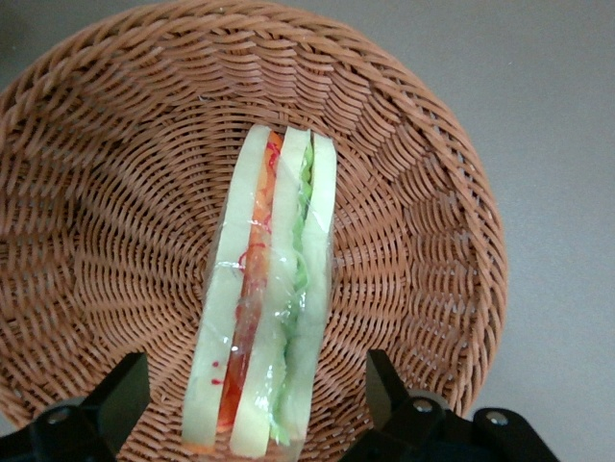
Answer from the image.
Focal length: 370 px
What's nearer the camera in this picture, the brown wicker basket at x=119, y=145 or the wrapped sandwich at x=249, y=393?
the wrapped sandwich
